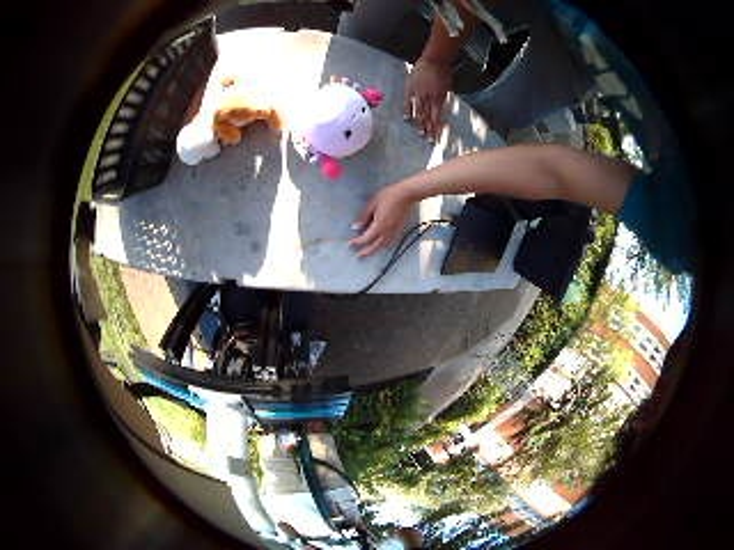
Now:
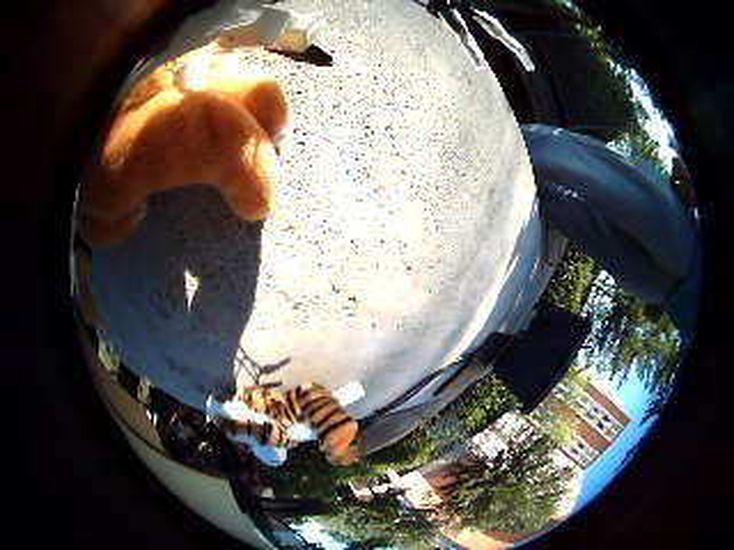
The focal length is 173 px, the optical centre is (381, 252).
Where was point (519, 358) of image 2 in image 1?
[534, 251]
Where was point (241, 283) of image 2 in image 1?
[277, 158]
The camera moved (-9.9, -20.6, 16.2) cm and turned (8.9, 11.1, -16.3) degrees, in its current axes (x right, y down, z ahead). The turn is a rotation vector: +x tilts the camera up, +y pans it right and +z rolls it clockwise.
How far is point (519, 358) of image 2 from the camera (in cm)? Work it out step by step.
Match in image 1: (534, 251)
Lens distortion: too large to triangulate
Depth ≈ 56.3 cm
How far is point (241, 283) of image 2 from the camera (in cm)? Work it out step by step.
Match in image 1: (277, 158)
Lens distortion: too large to triangulate
Depth ≈ 9.0 cm
